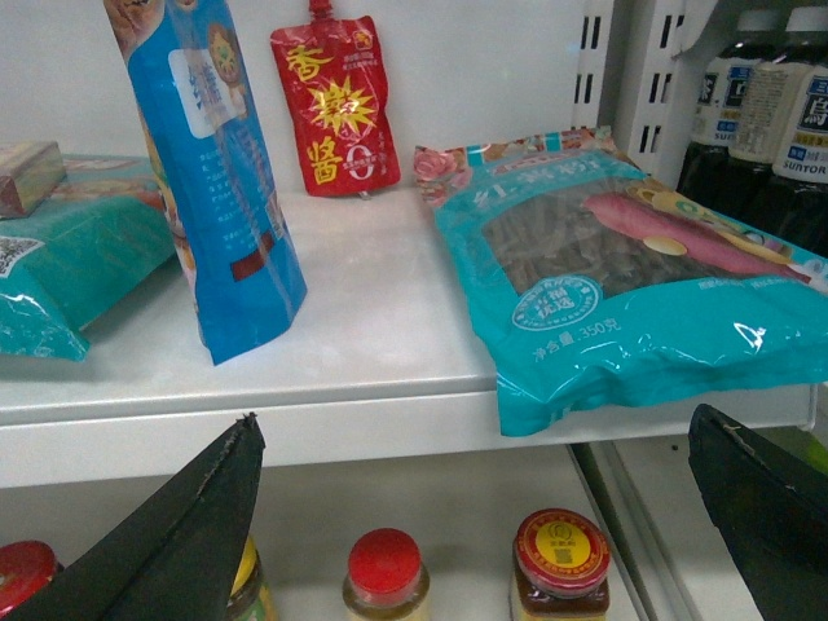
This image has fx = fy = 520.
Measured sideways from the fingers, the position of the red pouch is four inches left.
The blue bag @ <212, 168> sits seven inches from the gripper's fingertips.
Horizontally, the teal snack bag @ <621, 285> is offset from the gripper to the right.
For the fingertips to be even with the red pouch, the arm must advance seventeen inches.
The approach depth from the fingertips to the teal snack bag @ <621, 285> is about six inches.
